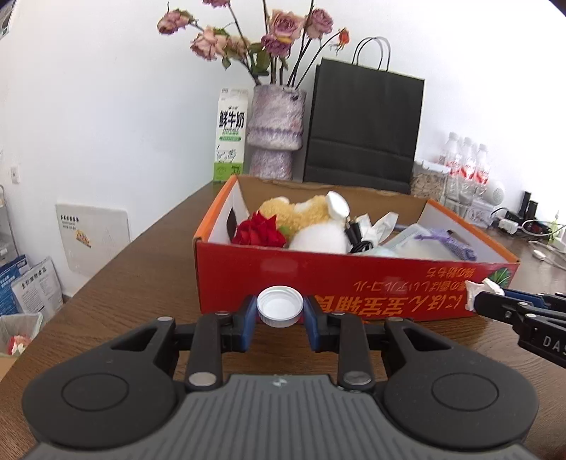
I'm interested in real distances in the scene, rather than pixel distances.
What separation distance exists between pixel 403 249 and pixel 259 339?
0.543 feet

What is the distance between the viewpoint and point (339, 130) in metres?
0.55

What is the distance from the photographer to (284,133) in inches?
21.87

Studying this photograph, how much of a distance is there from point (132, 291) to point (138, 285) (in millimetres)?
12

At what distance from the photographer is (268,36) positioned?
396 millimetres

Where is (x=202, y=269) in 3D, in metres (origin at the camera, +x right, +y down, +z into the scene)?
(-0.056, 0.023, 0.181)

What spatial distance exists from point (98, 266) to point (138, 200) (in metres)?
0.39

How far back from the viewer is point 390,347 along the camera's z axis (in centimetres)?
8.4

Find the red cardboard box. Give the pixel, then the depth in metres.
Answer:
[354,283], 0.190 metres

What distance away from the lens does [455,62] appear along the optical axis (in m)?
0.52

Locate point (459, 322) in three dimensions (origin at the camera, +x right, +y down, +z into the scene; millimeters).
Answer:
(185, 89, 217)

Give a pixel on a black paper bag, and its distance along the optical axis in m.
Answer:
(364, 124), 0.541 m

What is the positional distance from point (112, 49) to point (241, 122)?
1.875ft

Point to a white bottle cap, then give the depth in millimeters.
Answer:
(279,304), 143 millimeters

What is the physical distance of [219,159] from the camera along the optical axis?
0.60 meters

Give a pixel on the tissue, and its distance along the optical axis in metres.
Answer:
(483, 288), 0.163 metres

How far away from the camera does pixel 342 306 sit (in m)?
0.20

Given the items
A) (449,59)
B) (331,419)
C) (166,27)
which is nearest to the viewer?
(331,419)

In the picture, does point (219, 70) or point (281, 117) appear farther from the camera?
point (219, 70)

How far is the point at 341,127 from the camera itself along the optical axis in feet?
1.80

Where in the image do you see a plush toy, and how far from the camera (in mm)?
(304, 212), 261 mm

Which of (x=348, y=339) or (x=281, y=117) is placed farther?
(x=281, y=117)

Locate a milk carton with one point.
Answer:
(230, 134)
